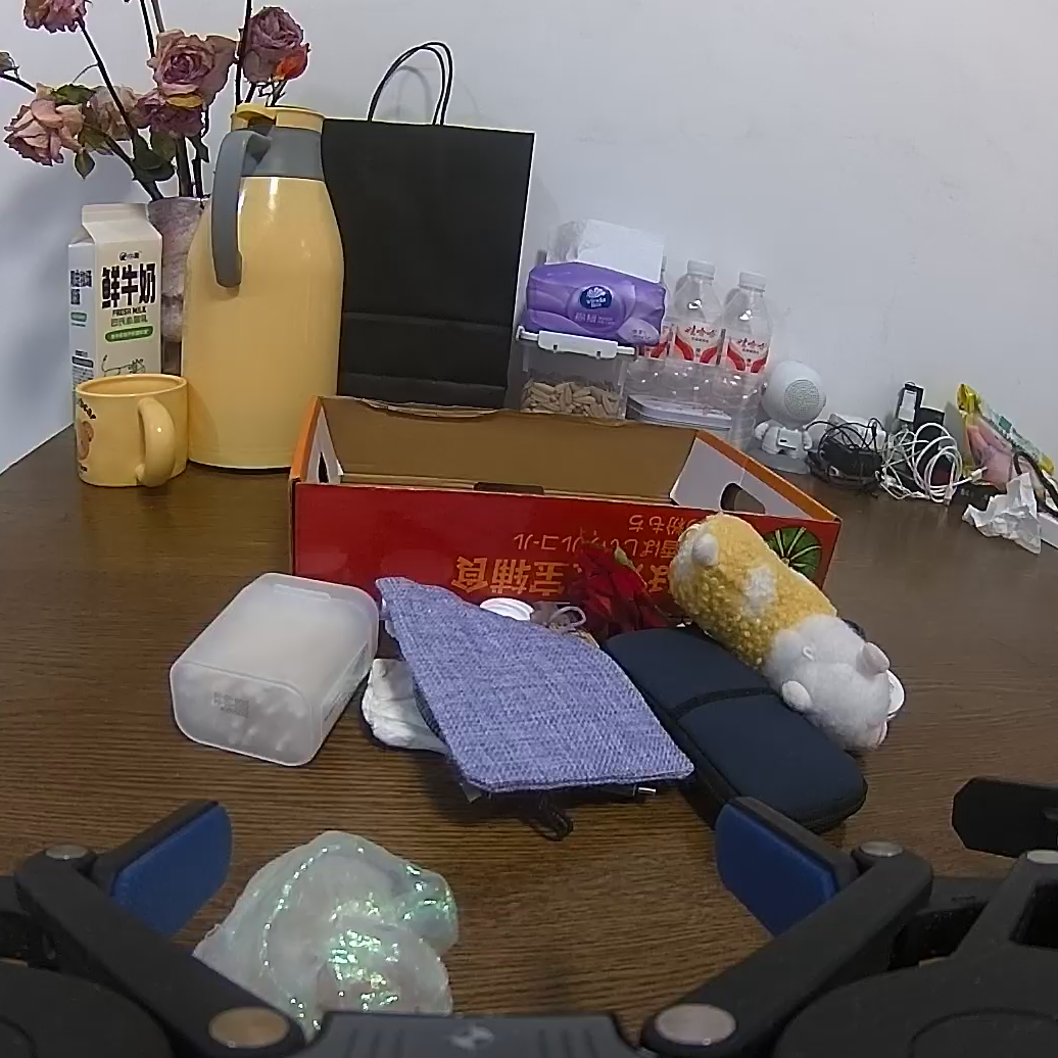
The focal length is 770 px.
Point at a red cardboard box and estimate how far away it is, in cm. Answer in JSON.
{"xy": [482, 503], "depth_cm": 39.4}
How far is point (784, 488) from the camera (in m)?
0.500
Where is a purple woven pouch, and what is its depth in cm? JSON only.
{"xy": [528, 707], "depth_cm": 29.3}
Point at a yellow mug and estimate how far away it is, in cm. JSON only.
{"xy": [131, 416], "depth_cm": 53.2}
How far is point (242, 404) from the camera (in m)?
0.590
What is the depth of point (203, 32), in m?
0.627
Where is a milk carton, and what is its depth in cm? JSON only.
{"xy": [113, 259], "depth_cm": 58.6}
